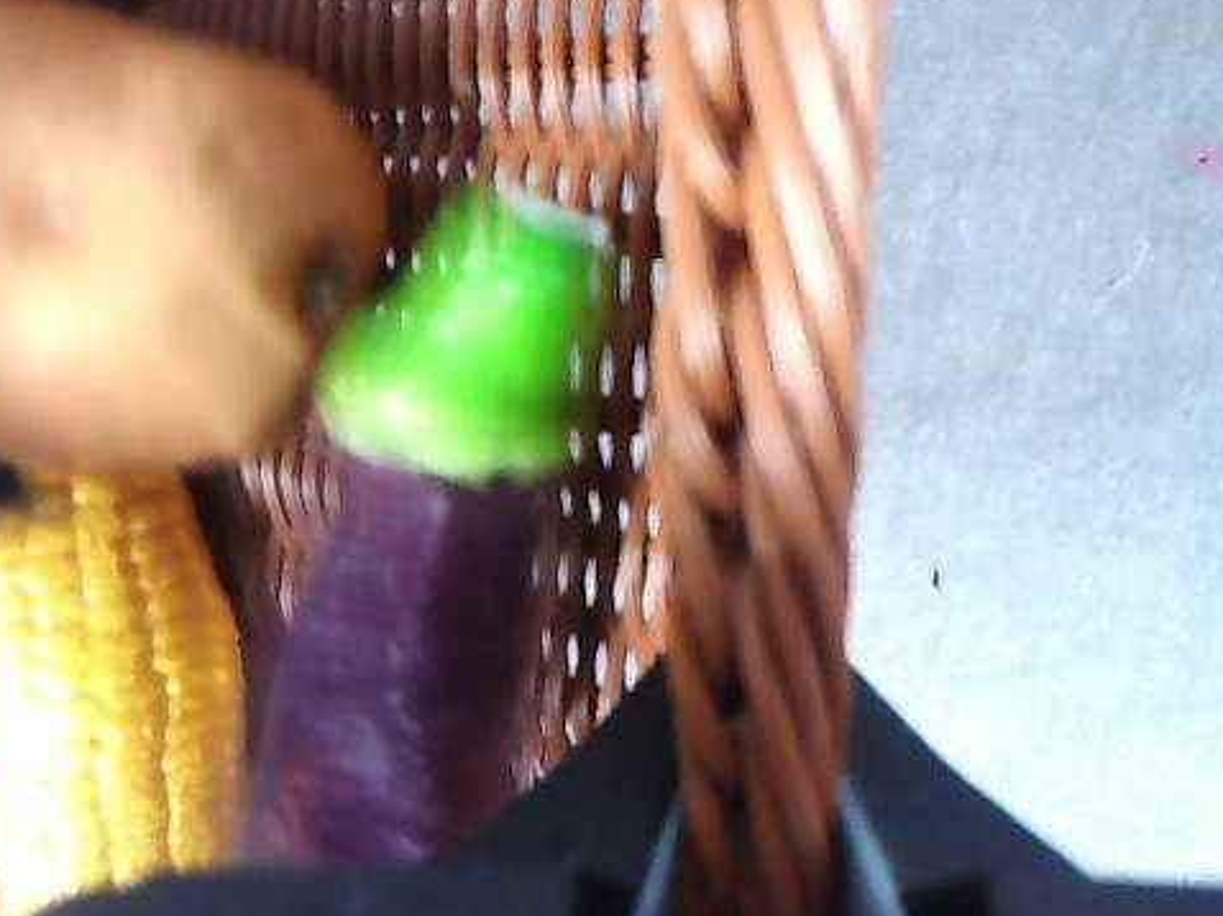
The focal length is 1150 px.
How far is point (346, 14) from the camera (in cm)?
19.0
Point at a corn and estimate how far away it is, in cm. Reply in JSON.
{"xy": [98, 638], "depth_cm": 19.1}
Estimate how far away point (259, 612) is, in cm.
21.0
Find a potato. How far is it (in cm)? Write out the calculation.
Pixel: (162, 203)
Edges: (154, 28), (157, 463)
Span in the image = √((157 − 154)² + (463 − 28)²) = 435 px
Actual span ≈ 6.2 cm
Distance from the camera = focal length × actual span / span in the image = 1150 × 6.2 / 435 = 16.4 cm
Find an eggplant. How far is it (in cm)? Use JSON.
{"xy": [446, 392], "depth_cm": 15.8}
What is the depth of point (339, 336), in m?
0.169
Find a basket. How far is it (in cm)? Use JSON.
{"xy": [617, 16], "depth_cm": 16.7}
